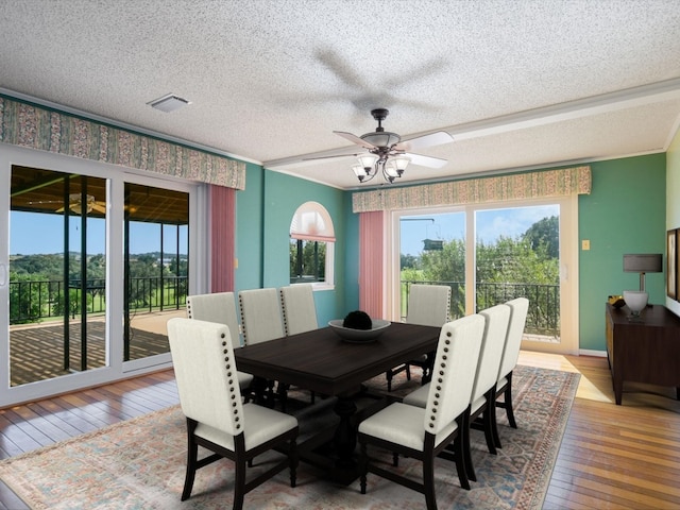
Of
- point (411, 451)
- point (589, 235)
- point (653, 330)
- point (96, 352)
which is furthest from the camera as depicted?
point (589, 235)

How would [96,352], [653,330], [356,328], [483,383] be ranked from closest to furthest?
[483,383]
[356,328]
[653,330]
[96,352]

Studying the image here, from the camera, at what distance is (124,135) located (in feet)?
12.3

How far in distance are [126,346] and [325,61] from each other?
11.4 feet

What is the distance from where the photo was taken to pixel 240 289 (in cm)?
502

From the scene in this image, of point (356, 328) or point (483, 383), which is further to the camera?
point (356, 328)

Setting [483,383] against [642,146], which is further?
[642,146]

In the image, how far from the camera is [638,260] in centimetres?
374

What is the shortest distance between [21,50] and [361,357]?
9.30 feet

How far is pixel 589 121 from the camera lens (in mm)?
3551

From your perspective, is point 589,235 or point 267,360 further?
point 589,235

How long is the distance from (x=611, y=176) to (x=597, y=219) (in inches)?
21.1

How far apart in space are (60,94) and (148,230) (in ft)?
5.08

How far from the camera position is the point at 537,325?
536 centimetres

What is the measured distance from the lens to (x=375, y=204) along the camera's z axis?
6.47 m

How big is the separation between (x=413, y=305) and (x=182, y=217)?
286 centimetres

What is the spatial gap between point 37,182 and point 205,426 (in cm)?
290

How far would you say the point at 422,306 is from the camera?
13.0ft

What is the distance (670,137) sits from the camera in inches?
158

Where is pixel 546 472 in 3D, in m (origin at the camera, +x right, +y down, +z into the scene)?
(1.19, 1.25, 2.22)

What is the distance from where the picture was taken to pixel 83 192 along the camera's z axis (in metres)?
3.71

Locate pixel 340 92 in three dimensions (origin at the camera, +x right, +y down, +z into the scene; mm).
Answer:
(4, -1258, 3008)

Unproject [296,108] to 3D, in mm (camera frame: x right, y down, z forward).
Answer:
(-371, -1260, 3344)
